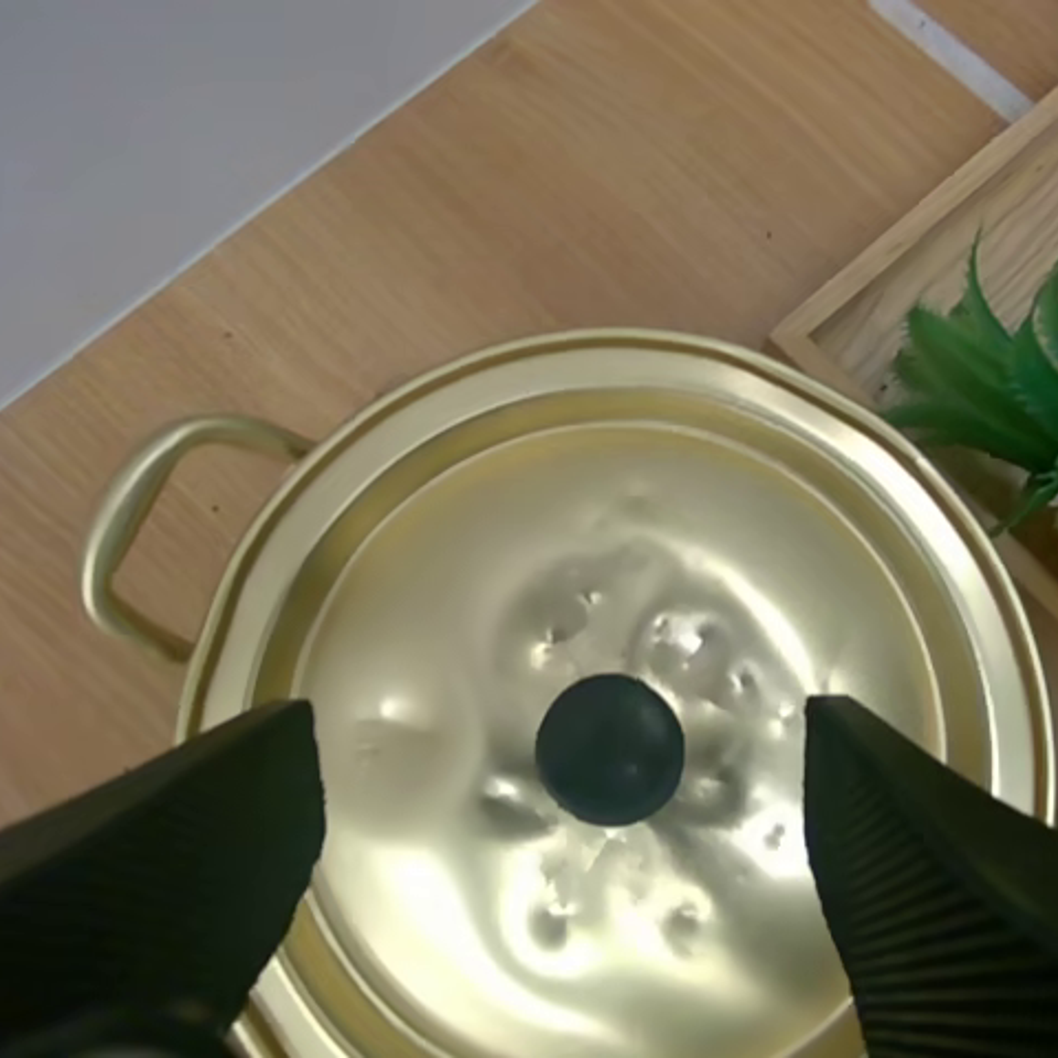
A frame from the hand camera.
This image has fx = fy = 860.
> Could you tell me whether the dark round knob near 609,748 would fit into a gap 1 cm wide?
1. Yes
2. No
2.
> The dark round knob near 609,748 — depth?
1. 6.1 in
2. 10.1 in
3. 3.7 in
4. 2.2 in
1.
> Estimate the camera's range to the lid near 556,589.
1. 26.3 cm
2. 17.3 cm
2.
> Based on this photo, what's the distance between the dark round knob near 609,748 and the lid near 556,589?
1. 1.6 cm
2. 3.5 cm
2.
